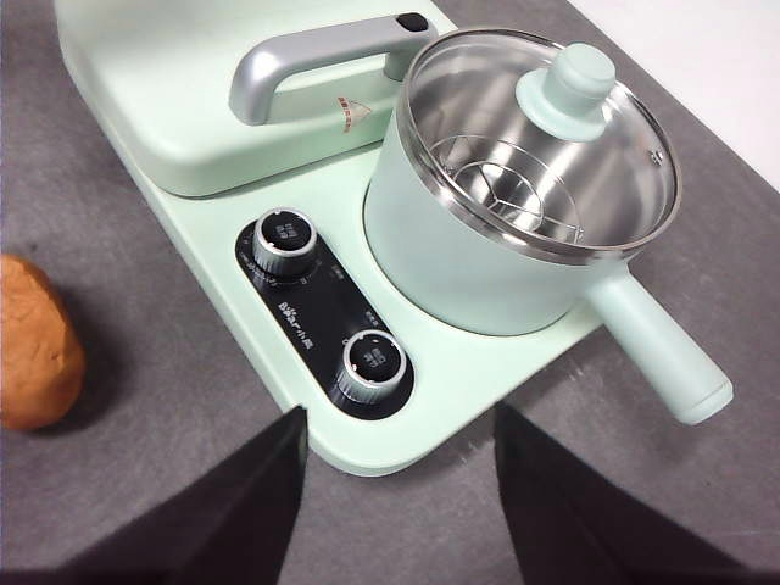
Would a coin placed midway between the orange-brown potato and the silver handle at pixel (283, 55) be on the right of the silver handle in the photo?
no

For a narrow frame that holds only half the photo, left or right, which half should go in so the orange-brown potato is included?
left

Someone behind the camera is looking at the lid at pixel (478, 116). Which way should they turn their head to see the silver handle, left or right?
left

Would a rule saying the gripper must be to the right of the lid, in the camera's view, be satisfied?
no

